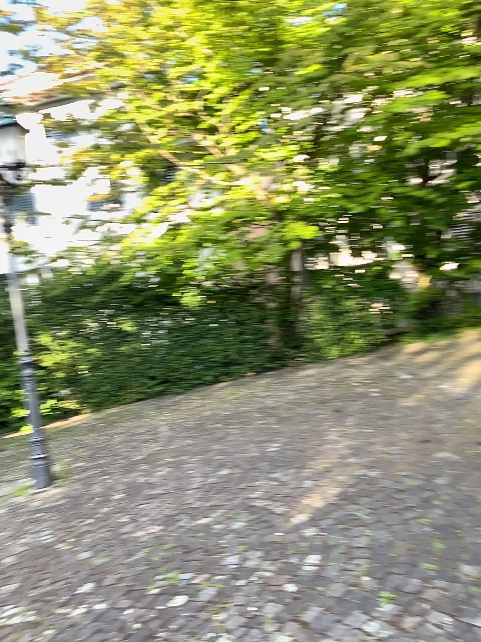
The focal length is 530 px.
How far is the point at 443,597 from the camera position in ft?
6.92

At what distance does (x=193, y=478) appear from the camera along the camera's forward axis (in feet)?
14.1

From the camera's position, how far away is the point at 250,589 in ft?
8.03

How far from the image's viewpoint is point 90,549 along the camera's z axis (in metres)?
3.26

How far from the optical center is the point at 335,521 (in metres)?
2.93

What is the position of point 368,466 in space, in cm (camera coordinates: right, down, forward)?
(90, 107, 373)

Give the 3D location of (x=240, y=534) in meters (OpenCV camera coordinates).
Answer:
(0.01, 1.26, 3.06)

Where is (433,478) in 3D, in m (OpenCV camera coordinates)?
(1.19, 1.01, 3.26)

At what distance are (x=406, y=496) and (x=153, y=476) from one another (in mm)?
2301

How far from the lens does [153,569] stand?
2.83 meters

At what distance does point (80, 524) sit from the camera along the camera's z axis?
3.76 meters

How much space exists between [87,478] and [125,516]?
1414 millimetres

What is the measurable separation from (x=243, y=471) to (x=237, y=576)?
5.47 feet

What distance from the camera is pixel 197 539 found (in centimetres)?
311

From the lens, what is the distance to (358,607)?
214 centimetres
